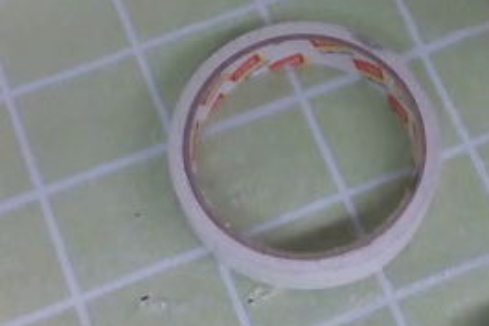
Input: What's the grasp width for the tape roll at x=293, y=45 in centimeters?
Output: 9.4
